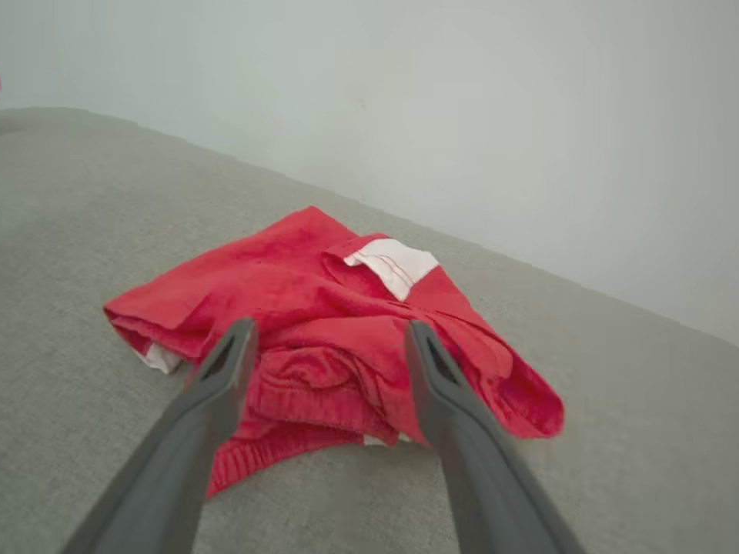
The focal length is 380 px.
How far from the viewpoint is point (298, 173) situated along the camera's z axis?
2.152 ft

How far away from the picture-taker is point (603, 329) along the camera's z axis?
1.088 feet

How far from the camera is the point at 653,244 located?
53.3 centimetres

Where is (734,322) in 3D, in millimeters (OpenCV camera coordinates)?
(494, 62, 543)

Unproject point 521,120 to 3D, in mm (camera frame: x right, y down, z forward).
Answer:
(198, -206, 517)

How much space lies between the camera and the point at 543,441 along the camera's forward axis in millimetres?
210

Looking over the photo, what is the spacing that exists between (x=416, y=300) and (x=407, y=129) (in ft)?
1.422

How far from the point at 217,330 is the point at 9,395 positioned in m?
0.116

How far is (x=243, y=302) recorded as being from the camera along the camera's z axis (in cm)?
13.8

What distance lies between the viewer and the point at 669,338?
1.179 ft

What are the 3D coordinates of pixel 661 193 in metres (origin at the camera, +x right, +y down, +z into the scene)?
(0.367, -0.105, 0.504)

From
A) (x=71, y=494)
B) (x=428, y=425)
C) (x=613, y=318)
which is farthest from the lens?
(x=613, y=318)

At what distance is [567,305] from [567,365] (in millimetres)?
94

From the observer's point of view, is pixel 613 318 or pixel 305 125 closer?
pixel 613 318

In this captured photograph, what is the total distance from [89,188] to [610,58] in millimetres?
569

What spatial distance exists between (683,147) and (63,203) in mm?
651

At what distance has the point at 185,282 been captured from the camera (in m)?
0.165

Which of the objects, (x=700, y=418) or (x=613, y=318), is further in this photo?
(x=613, y=318)

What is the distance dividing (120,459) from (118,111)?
2.727ft

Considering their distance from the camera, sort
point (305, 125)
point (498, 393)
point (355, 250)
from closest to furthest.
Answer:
1. point (498, 393)
2. point (355, 250)
3. point (305, 125)

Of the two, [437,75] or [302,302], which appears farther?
[437,75]

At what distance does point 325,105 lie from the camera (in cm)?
58.7

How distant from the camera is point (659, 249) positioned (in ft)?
1.752
